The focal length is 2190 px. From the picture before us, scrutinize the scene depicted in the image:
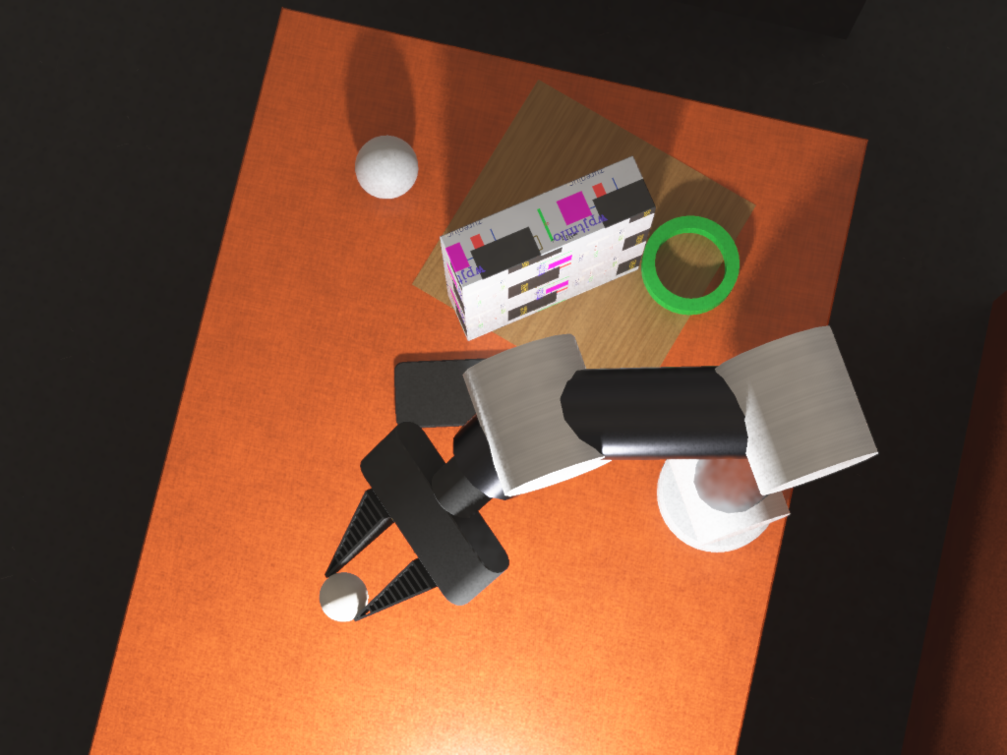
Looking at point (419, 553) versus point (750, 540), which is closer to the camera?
point (419, 553)

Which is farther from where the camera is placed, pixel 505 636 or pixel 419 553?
pixel 505 636

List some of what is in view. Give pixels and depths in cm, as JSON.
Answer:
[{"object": "box", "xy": [548, 248], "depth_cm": 202.8}]

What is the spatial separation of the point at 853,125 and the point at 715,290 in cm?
81.0

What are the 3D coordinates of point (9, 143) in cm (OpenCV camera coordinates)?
(-68.1, -32.3, 301.3)

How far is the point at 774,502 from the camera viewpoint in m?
2.130

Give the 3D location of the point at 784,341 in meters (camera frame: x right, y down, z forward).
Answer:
(0.210, -0.027, 1.632)

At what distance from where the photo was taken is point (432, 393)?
229.2 cm

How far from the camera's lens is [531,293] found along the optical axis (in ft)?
7.197

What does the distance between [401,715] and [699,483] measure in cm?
41.3

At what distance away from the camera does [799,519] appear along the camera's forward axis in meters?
2.932

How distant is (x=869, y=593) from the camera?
2.917 metres

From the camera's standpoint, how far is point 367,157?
2277mm

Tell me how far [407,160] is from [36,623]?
0.990 meters

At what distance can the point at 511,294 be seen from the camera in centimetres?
215.4

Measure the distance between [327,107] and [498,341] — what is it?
0.314m

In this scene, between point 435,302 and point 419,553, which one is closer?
point 419,553

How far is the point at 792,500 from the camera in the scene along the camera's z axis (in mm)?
2936
